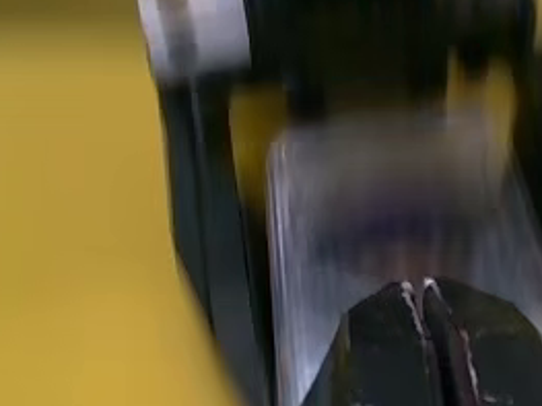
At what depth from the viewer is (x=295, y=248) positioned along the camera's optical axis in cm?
15.1

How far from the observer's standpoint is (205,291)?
0.535 ft

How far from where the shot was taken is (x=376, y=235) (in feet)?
0.495

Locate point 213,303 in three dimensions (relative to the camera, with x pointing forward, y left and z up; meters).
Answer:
(0.160, 0.011, -0.020)

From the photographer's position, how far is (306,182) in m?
0.155

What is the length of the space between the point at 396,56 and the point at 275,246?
4.4 cm

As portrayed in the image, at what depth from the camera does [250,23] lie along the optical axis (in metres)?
0.161

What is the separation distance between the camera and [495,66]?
175 millimetres

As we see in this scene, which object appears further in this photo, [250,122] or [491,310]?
[250,122]

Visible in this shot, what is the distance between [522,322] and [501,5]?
4.30 inches

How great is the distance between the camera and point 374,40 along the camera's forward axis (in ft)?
0.510

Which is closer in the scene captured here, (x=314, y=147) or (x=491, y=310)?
(x=491, y=310)

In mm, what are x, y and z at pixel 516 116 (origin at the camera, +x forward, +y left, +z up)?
(169, -52, 18)

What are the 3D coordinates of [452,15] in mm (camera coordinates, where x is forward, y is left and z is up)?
(158, -36, 37)

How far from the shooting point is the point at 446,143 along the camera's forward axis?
0.511ft

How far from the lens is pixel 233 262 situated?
16.3 centimetres

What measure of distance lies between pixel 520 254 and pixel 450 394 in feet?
0.280

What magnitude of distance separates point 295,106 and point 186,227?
0.111 feet

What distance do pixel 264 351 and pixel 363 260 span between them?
26 mm

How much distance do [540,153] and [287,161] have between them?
52 millimetres
